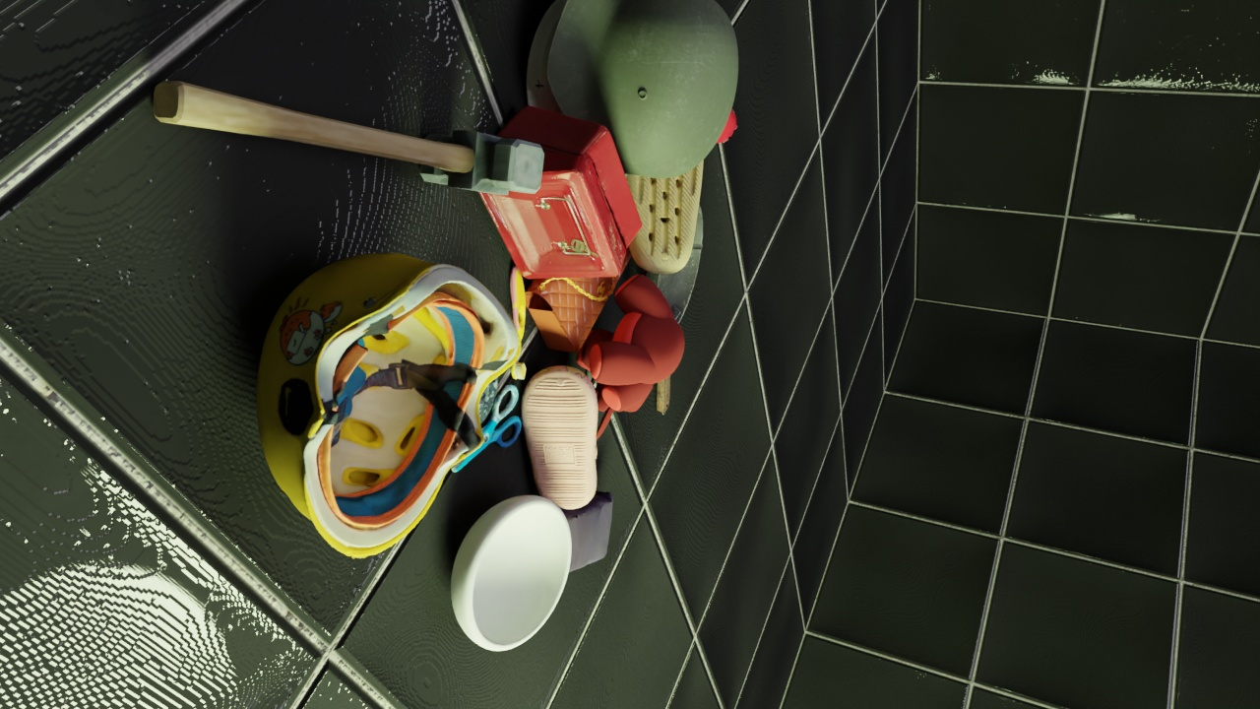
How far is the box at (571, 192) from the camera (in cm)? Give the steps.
Edges: (538, 107), (538, 279)
Physical size ≈ 18.5 cm
Apparent size = 279 − 107 = 172 px
Focal length ≈ 900 px
Depth = focal length × physical size / apparent size = 900 × 18.5 / 172 = 96.8 cm
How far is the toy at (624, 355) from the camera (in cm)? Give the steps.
Edges: (642, 275), (597, 437)
Physical size ≈ 21.6 cm
Apparent size = √((642 − 597)² + (437 − 275)²) = 168 px
Depth = focal length × physical size / apparent size = 900 × 21.6 / 168 = 115.7 cm
